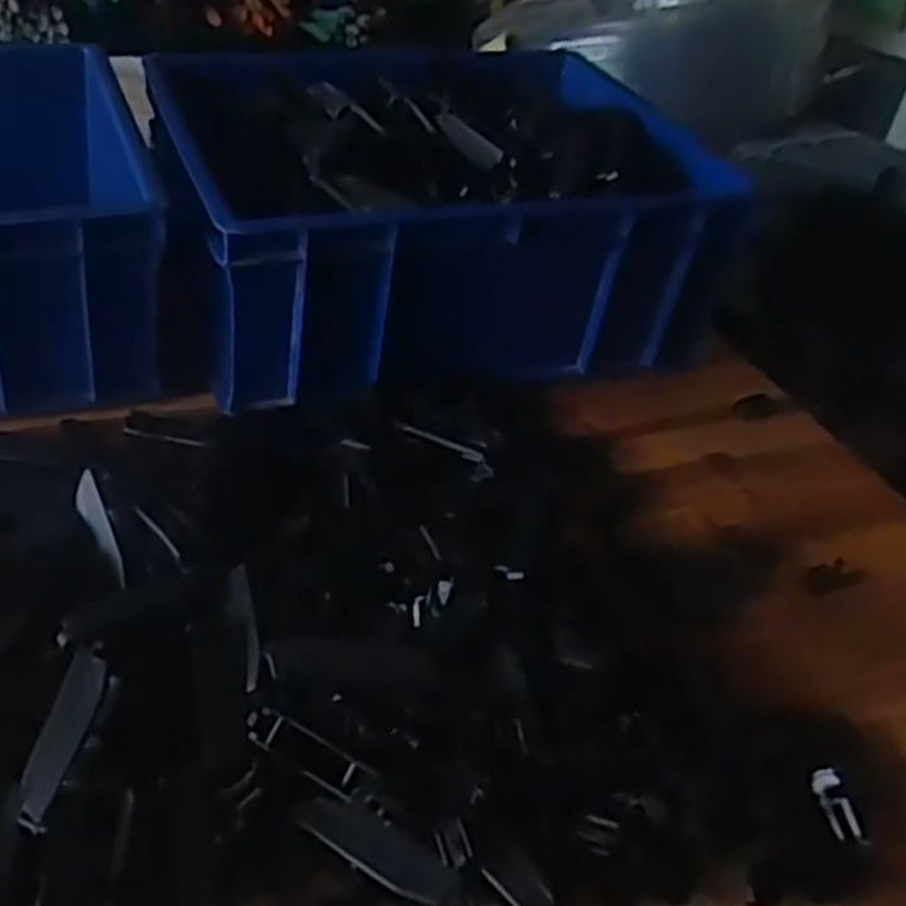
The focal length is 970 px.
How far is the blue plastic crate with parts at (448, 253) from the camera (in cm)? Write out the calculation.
Edge pixels: (180, 234), (747, 180)
Real size ≈ 38.8 cm
Apparent size = √((747 − 180)² + (234 − 180)²) = 570 px
Depth = focal length × real size ÷ apparent size = 970 × 38.8 ÷ 570 = 66.0 cm
